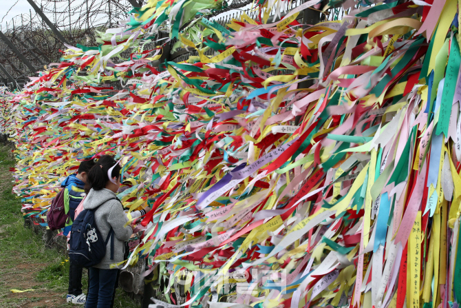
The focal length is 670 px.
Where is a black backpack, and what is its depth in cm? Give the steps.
Location: (88, 240)
Edges: (85, 209), (89, 267)
Apparent size = √((89 - 85)² + (267 - 209)²) = 58 px
Actual size ≈ 39.8 cm
Depth = focal length · actual size / apparent size = 670 · 39.8 / 58 = 459.8 cm
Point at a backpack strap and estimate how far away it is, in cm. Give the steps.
Location: (112, 241)
Edges: (111, 227), (111, 259)
Apparent size = 259 - 227 = 32 px
Actual size ≈ 22.8 cm
Depth = focal length · actual size / apparent size = 670 · 22.8 / 32 = 477.4 cm
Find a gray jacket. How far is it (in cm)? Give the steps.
Location: (108, 220)
Edges: (101, 189), (118, 262)
Apparent size = √((118 - 101)² + (262 - 189)²) = 75 px
Actual size ≈ 52.0 cm
Depth = focal length · actual size / apparent size = 670 · 52.0 / 75 = 464.5 cm
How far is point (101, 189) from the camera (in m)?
4.764
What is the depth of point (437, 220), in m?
2.476
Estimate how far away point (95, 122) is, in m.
5.991
